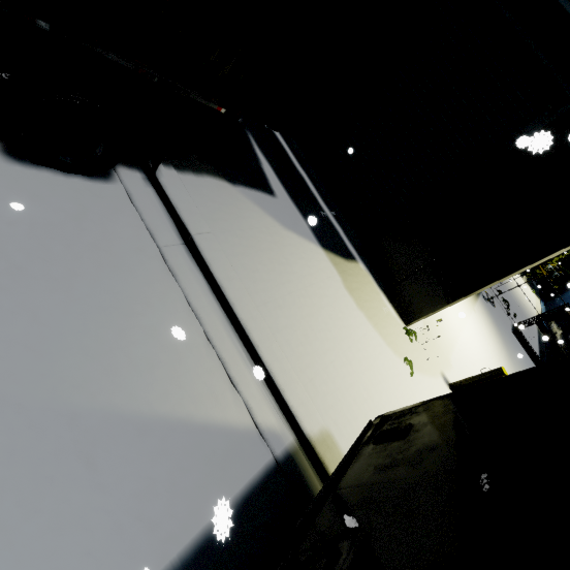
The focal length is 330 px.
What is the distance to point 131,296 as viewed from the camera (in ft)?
12.4

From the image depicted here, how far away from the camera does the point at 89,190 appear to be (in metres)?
4.13

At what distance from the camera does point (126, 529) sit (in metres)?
2.70

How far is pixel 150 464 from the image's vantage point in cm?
305

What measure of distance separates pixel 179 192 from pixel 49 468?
350 cm

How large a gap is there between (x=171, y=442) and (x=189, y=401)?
1.48 ft

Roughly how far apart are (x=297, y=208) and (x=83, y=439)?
540 centimetres

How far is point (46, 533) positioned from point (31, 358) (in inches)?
53.4

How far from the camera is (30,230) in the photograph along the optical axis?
11.2 feet

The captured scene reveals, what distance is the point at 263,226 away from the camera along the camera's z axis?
5.74m

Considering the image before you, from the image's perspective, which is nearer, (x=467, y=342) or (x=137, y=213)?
(x=137, y=213)

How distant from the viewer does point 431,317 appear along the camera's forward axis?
30.0ft

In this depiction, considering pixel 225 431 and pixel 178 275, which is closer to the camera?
pixel 225 431

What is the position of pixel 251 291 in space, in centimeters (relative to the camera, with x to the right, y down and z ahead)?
(-48, 10, 471)

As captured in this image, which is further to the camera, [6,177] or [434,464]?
[6,177]

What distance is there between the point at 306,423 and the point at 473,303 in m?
11.2

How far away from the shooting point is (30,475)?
2506 mm

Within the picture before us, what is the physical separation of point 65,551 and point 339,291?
5.07 metres

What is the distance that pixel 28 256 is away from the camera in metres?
3.28

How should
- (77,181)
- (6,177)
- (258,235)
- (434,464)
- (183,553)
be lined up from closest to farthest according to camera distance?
1. (434,464)
2. (183,553)
3. (6,177)
4. (77,181)
5. (258,235)

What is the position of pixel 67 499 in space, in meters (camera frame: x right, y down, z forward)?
(-1.70, 1.68, 2.57)

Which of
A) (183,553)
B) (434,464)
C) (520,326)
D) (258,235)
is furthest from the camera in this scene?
(520,326)

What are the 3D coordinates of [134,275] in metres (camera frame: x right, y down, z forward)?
(-1.79, -0.11, 3.95)
